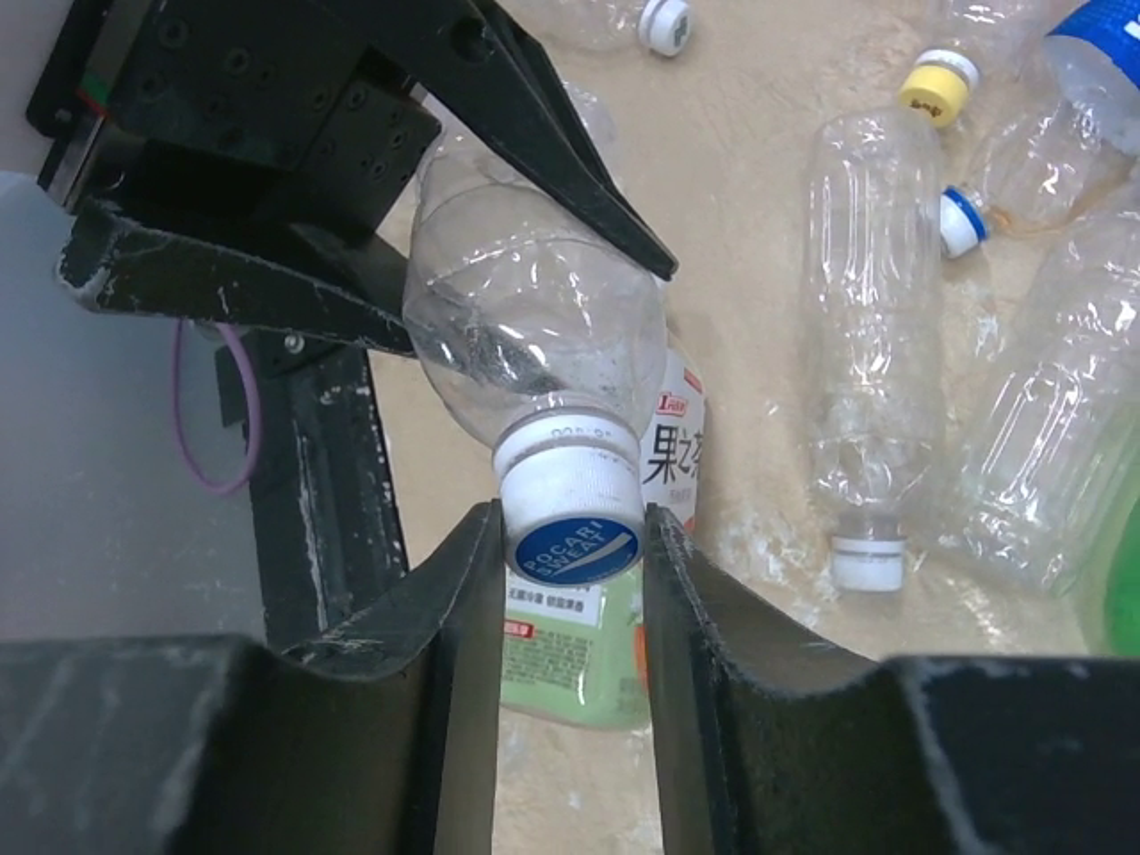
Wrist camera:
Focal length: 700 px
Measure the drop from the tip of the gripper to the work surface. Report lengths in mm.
226
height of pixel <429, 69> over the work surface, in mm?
266
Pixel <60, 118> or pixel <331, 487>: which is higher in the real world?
pixel <60, 118>
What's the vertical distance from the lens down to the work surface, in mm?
365
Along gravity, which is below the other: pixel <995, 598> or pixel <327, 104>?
pixel <995, 598>
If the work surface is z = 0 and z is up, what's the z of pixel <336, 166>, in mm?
242
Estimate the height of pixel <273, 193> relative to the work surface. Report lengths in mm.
253
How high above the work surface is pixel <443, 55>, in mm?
266
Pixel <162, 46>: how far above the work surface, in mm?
297
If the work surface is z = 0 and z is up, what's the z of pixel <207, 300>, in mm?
266
